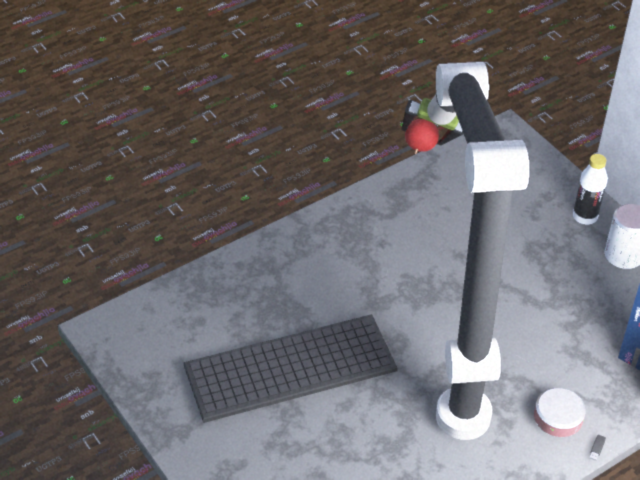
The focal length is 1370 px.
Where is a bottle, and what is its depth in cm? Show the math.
Position in the image: (591, 191)
Opposite edges: (579, 186), (603, 191)
Span in the image = sqrt((603 - 579)^2 + (191 - 186)^2) = 25 px
Physical span: about 4.6 cm
Depth = focal length * physical span / span in the image = 1370 * 4.6 / 25 = 252.1 cm
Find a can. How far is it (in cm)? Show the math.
Position in the image: (624, 237)
Opposite edges: (622, 205), (622, 268)
Span in the image = 268 - 205 = 63 px
Physical span: about 12.4 cm
Depth = focal length * physical span / span in the image = 1370 * 12.4 / 63 = 269.7 cm
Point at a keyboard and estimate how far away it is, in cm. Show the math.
Position in the image: (288, 368)
Opposite edges: (193, 392), (384, 341)
Span in the image = sqrt((384 - 193)^2 + (392 - 341)^2) = 198 px
Physical span: about 35.6 cm
Depth = focal length * physical span / span in the image = 1370 * 35.6 / 198 = 246.3 cm
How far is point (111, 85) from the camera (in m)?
4.310
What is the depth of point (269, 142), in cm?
414.7
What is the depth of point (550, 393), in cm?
237.2
